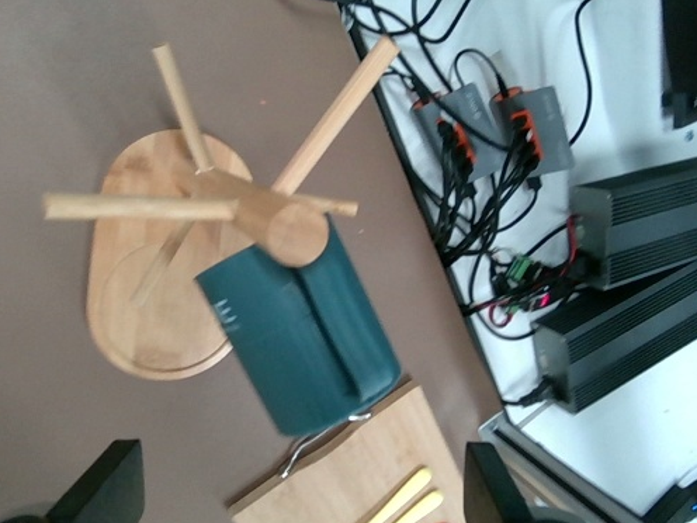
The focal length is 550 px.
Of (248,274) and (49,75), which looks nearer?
(248,274)

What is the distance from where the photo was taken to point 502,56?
0.57 metres

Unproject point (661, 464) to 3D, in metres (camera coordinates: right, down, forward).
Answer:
(0.509, 0.331, 0.887)

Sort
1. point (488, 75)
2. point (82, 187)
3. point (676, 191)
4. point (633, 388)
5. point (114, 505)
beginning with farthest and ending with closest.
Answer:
point (633, 388) → point (676, 191) → point (488, 75) → point (82, 187) → point (114, 505)

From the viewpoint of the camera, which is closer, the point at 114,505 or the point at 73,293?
the point at 114,505

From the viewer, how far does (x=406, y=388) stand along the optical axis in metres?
0.60

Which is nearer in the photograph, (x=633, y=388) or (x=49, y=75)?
(x=49, y=75)

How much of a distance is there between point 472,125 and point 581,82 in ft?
0.64

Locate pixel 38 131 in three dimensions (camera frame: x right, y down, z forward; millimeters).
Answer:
(-234, -98, 404)

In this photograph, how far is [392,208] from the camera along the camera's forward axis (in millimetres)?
550

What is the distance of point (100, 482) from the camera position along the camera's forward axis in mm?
124

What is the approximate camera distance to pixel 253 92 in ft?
1.53

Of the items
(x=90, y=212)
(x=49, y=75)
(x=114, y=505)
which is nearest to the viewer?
(x=114, y=505)

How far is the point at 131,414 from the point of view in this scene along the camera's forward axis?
0.49 metres

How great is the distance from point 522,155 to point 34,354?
482 mm

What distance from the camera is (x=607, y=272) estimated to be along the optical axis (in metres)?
0.64

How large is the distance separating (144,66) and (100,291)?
0.18 m

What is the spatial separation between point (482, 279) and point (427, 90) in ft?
0.74

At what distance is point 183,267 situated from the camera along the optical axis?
0.47 meters

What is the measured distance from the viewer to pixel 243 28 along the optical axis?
0.45 meters

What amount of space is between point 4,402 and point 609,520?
563mm

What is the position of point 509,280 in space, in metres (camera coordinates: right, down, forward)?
(0.187, 0.022, 0.638)

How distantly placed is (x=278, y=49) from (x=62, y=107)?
0.590 feet
